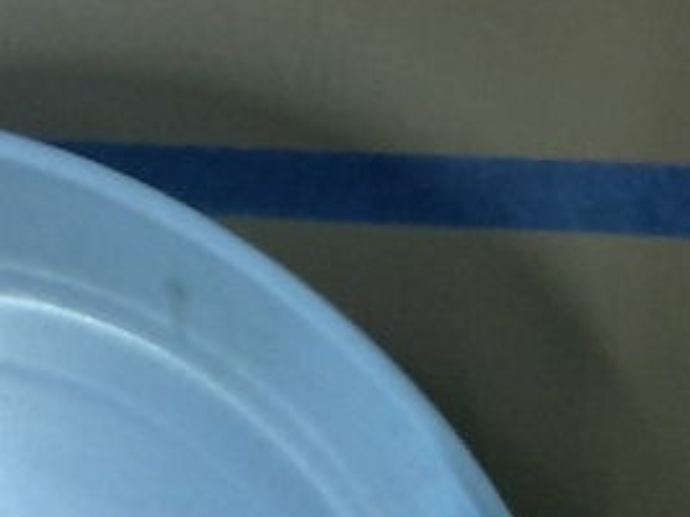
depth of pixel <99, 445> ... 18.0 cm
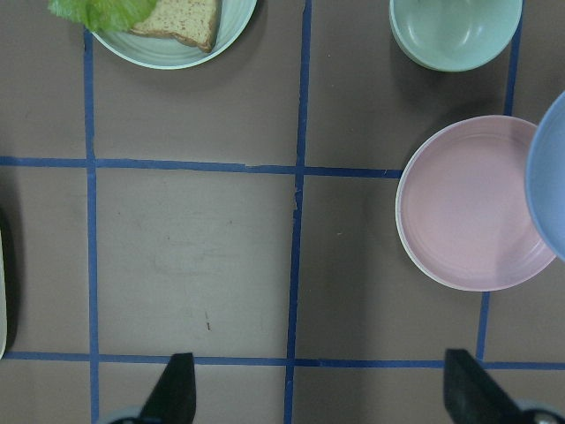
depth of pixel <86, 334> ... 50.3 cm
